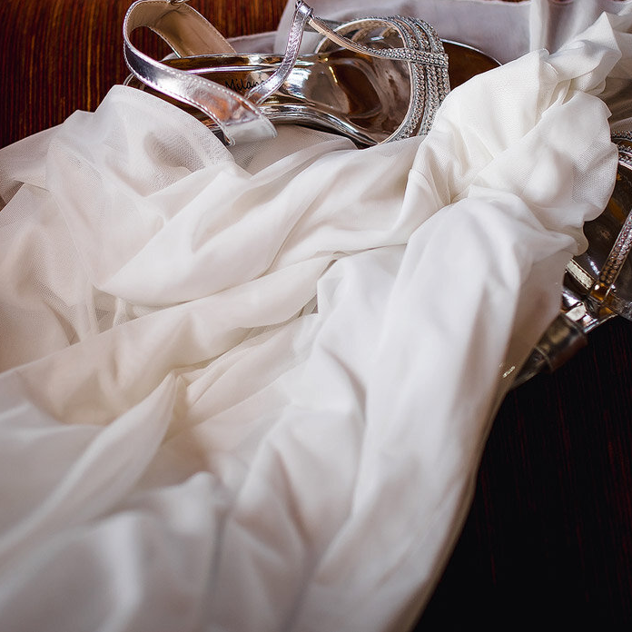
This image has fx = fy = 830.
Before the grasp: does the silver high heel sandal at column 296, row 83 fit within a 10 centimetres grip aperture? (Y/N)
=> Y
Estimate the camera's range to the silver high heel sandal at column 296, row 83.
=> 50.0 centimetres from the camera.
